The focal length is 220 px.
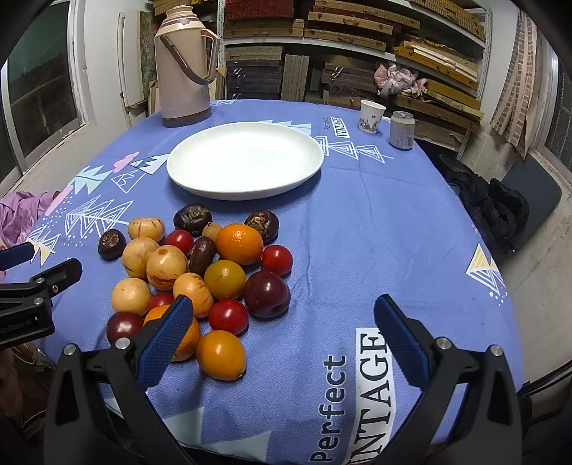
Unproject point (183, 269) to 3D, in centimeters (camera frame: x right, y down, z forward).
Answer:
(-9.0, 3.1, 18.5)

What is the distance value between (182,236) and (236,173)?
15.7 cm

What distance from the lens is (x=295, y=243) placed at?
0.811ft

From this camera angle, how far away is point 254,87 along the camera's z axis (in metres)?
1.269

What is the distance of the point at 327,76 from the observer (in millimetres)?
1141

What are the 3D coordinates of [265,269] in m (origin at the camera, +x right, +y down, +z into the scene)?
(-0.016, 0.032, 0.205)

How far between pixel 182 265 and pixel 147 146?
1.417 ft

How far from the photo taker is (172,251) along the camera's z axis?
183 millimetres

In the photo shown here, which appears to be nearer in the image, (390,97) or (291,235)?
(291,235)

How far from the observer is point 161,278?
0.559ft

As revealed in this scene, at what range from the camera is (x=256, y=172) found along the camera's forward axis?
33.6cm

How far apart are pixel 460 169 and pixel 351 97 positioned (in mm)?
893

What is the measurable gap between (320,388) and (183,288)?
13.7 centimetres

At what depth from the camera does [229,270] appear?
0.601ft

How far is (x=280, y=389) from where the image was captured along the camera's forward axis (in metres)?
0.140

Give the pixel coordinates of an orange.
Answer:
[187,336]

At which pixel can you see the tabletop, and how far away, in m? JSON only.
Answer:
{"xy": [375, 229], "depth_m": 0.269}

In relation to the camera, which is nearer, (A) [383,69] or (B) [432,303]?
(B) [432,303]

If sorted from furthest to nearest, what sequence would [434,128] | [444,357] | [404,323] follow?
[434,128]
[404,323]
[444,357]
